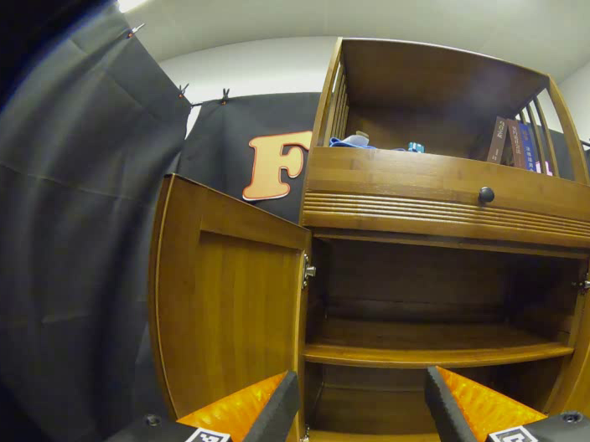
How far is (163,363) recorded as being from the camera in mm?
136

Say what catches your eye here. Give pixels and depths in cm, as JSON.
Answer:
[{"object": "wooden shoe cabinet", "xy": [446, 205], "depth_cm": 36.2}, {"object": "bare inner shelf", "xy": [431, 348], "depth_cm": 40.1}, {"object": "dark knob", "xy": [486, 194], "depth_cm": 33.5}]

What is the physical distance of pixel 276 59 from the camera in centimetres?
128.4

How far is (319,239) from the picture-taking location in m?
0.501

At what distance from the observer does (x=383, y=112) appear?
2.816 feet

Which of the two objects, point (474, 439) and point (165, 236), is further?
point (165, 236)

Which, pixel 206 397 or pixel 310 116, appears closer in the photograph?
pixel 206 397

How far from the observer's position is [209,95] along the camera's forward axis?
1.297 meters

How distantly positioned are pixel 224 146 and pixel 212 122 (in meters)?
0.202

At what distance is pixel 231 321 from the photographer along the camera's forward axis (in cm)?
22.3

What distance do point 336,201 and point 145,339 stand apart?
0.899 metres

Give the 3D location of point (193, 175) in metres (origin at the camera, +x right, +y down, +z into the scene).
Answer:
(-0.453, -0.232, 1.108)

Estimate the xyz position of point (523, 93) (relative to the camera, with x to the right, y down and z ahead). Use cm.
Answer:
(63.7, -48.8, 50.3)

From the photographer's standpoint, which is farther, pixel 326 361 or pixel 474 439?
pixel 326 361

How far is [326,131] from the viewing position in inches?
21.26

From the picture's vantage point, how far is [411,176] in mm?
389

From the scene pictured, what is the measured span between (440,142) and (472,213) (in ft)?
1.914

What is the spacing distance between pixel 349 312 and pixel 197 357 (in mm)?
628
